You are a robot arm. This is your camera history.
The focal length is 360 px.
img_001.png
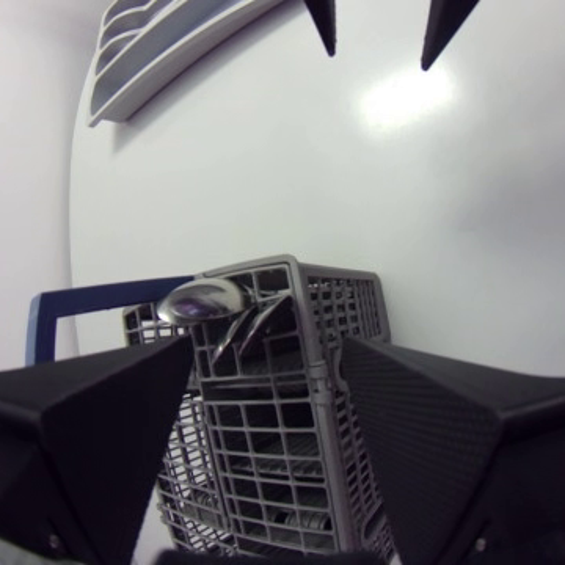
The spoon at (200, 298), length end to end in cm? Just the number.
4.1

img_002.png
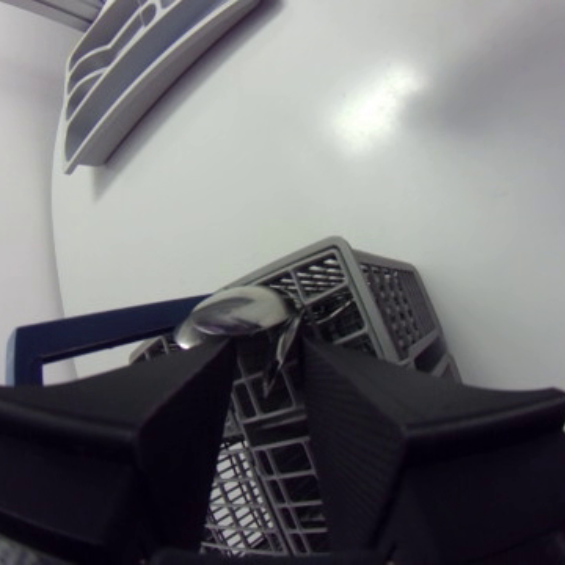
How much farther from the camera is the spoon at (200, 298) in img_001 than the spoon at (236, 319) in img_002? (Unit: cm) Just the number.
4.7

